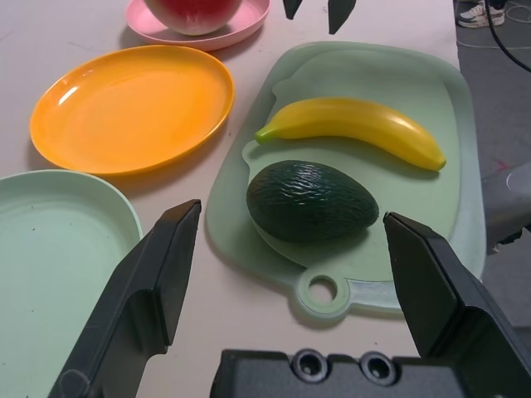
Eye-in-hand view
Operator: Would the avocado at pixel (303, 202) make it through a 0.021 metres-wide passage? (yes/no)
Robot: no
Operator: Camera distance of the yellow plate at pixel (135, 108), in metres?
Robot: Close to 0.353 metres.
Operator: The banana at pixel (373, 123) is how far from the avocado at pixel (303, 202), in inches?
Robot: Around 5.0 inches, point to point.
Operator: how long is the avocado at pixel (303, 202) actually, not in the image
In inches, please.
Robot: Roughly 3.5 inches at its longest.
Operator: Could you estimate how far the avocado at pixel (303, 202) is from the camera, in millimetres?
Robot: 202 millimetres.
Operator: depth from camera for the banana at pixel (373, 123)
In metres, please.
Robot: 0.282 metres or so.
